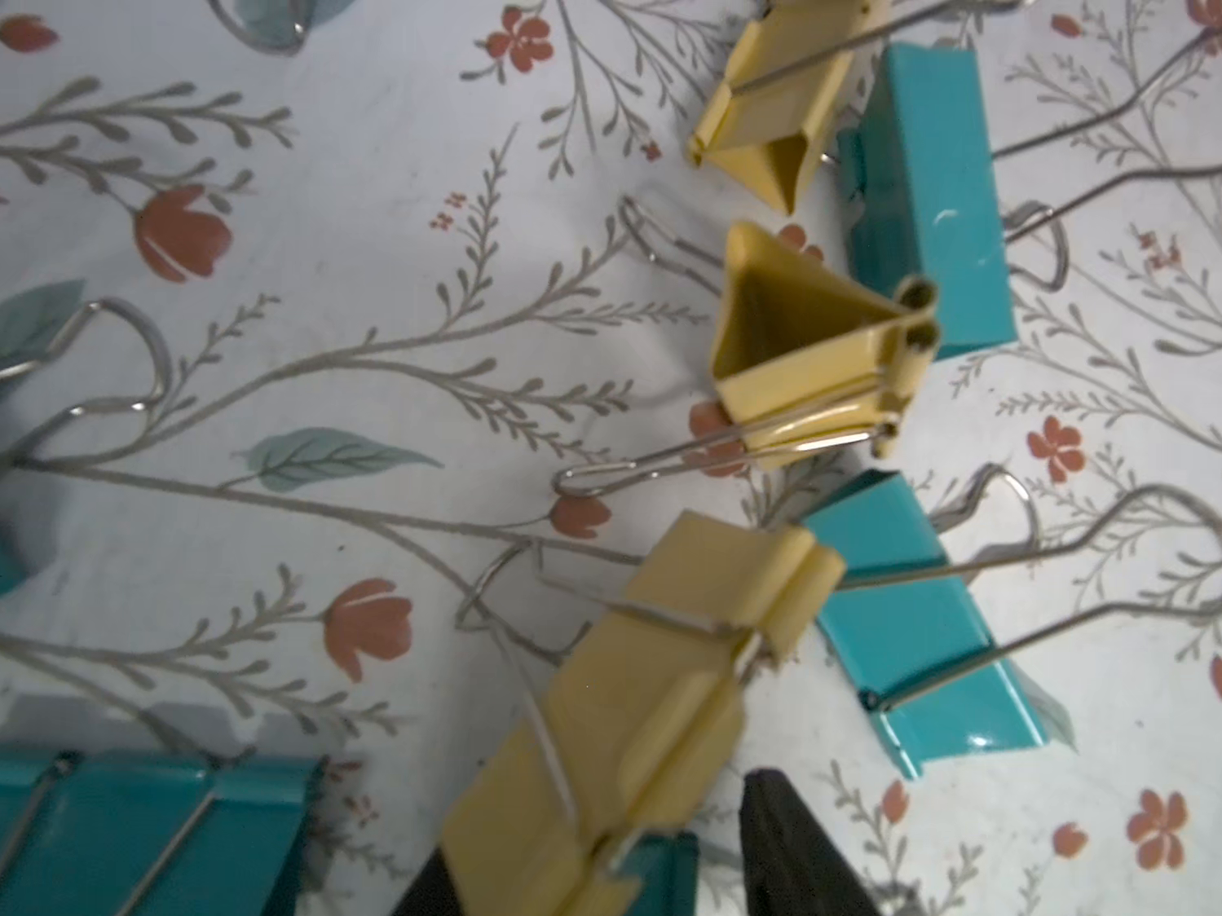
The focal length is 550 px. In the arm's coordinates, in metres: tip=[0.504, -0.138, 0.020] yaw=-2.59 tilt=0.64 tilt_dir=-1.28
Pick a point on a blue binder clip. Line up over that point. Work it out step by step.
Blue binder clip: at (112, 864)
Going straight down, the gripper lands at: (619, 785)
Error right in the picture ≈ -0.073 m
Error up in the picture ≈ -0.001 m
Picture right, in the arm's axes = (cos(yaw), sin(yaw)) = (cos(-2.59), sin(-2.59)) = (-0.852, -0.524)
Picture up, in the arm's axes = (-sin(yaw), cos(yaw)) = (0.524, -0.852)
Move = error right * picture right + error up * picture up = -0.073 * (-0.852, -0.524) + (-0.001) * (0.524, -0.852) = (0.062, 0.039) m
Goal = tip + move = (0.504, -0.138) + (0.062, 0.039) = (0.566, -0.099) m
Length of the move = sqrt(0.062^2 + 0.039^2) = 0.073 m
Lined up to begin with (within 0.02 m)? 0.073 >= 0.02, so no
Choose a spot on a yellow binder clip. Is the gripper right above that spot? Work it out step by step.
Yellow binder clip: at (808, 402)
Going straight down, the gripper lands at: (619, 785)
Error right in the picture ≈ 0.026 m
Error up in the picture ≈ 0.061 m
Picture right, in the arm's axes = (cos(yaw), sin(yaw)) = (cos(-2.59), sin(-2.59)) = (-0.852, -0.524)
Picture up, in the arm's axes = (-sin(yaw), cos(yaw)) = (0.524, -0.852)
Move = error right * picture right + error up * picture up = 0.026 * (-0.852, -0.524) + 0.061 * (0.524, -0.852) = (0.010, -0.066) m
Goal = tip + move = (0.504, -0.138) + (0.010, -0.066) = (0.514, -0.204) m
Length of the move = sqrt(0.010^2 + (-0.066)^2) = 0.067 m
Lined up (within 0.02 m)? 0.067 >= 0.02, so no
